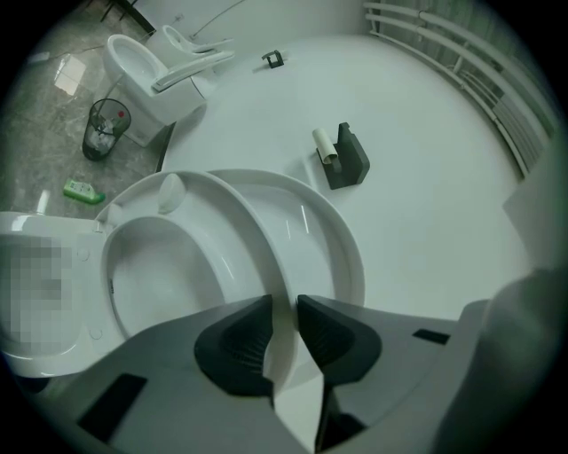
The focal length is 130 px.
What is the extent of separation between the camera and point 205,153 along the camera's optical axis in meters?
0.58

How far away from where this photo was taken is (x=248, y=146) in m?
0.51

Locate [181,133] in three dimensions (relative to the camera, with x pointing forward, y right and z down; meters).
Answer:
(0.722, -0.762, -0.718)

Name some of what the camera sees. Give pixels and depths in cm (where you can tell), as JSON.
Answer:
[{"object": "toilet-roll holder", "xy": [342, 156], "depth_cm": 37.3}, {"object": "toilet seat", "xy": [258, 238]}, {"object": "open toilet bowl", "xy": [160, 275]}]

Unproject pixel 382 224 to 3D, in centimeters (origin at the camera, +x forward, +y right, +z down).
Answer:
(35.0, 29.1, -1.5)

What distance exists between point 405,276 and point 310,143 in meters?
0.55

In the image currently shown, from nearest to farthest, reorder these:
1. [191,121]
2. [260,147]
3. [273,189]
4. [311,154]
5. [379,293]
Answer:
[273,189]
[379,293]
[311,154]
[260,147]
[191,121]

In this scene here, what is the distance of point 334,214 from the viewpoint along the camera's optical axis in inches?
6.77

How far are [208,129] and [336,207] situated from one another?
33.20 inches

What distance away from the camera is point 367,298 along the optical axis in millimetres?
328

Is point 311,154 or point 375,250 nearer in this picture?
point 375,250

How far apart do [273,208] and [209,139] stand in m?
0.73

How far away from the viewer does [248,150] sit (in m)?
0.51

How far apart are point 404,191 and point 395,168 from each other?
0.09 m

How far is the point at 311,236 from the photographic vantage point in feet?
0.62

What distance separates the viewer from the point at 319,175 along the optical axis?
1.373 ft

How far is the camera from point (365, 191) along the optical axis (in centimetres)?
37.5

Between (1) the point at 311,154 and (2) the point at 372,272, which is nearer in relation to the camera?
(2) the point at 372,272
